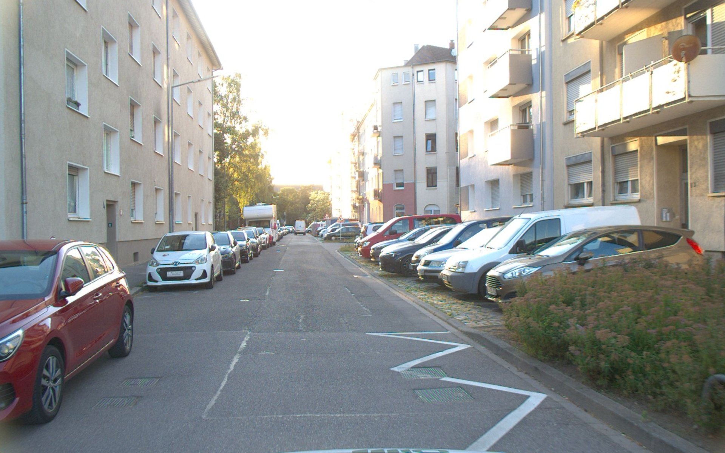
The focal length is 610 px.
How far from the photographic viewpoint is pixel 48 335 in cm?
498

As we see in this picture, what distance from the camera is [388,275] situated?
19.9 metres

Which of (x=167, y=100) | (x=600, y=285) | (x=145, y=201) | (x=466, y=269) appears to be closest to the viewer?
(x=600, y=285)

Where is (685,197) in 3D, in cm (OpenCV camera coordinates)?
(834, -63, 1602)

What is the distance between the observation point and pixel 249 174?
60.2 meters

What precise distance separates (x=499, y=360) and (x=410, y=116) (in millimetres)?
58921

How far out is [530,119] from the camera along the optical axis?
2615 centimetres

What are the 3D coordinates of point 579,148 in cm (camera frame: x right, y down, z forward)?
(711, -241, 2060)

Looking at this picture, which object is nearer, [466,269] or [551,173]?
[466,269]

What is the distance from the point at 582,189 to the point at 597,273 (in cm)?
1294

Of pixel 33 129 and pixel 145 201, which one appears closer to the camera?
pixel 33 129

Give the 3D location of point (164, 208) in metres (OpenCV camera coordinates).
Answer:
(-9.81, -0.63, 29.34)

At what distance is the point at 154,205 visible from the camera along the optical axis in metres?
27.1

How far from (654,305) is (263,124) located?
199 feet

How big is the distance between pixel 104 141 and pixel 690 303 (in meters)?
18.8

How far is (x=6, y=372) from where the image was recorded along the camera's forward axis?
452 cm

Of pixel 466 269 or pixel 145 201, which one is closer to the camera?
pixel 466 269

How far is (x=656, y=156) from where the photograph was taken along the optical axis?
1621cm

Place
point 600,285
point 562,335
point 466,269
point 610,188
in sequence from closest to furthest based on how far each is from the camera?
1. point 562,335
2. point 600,285
3. point 466,269
4. point 610,188

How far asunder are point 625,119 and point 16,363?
48.6 feet

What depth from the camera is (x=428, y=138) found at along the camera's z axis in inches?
2686

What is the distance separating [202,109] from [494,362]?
37.8 m

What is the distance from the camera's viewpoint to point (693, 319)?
5405mm
